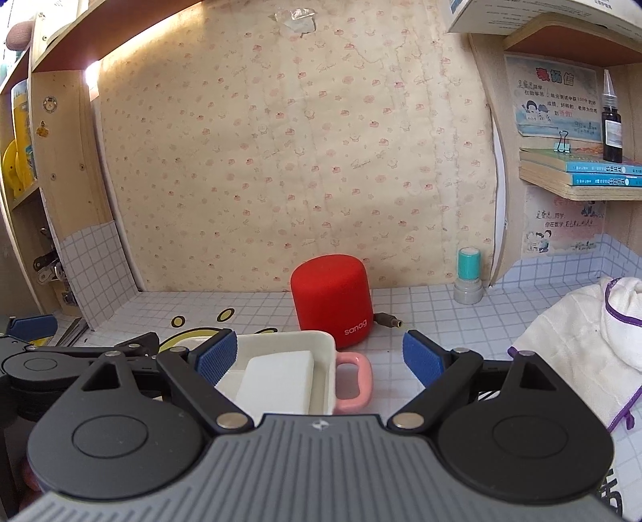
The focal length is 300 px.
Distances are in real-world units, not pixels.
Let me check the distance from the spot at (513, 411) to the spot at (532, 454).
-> 16mm
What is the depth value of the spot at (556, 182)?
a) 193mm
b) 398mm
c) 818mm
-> a) 193mm
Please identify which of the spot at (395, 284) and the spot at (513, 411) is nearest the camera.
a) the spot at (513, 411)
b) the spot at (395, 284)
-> a) the spot at (513, 411)
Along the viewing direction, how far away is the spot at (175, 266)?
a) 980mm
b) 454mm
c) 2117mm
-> b) 454mm
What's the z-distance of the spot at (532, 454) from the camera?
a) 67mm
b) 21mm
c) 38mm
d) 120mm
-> c) 38mm
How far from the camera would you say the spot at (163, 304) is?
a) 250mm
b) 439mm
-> b) 439mm
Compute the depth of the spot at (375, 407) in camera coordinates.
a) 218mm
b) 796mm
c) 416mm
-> a) 218mm
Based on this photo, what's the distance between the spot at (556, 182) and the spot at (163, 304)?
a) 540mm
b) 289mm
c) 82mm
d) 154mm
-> a) 540mm
